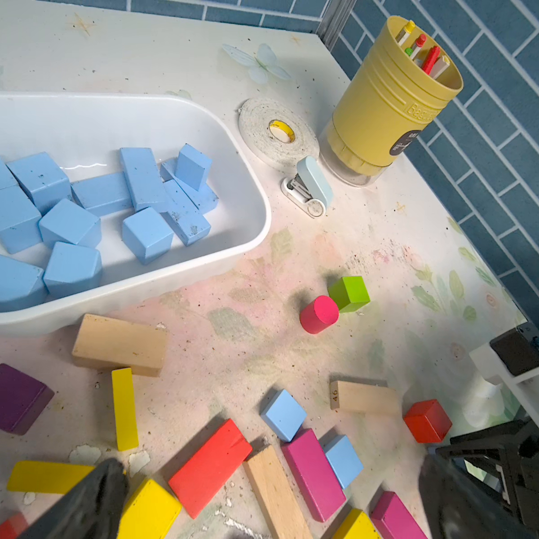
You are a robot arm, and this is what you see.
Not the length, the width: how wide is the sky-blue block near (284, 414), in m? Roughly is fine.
It's about 0.03 m across.
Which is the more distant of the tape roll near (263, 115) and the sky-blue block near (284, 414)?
The tape roll is more distant.
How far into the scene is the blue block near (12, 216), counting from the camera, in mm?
217 mm, roughly.
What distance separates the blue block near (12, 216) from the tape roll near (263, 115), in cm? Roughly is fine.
About 33 cm.
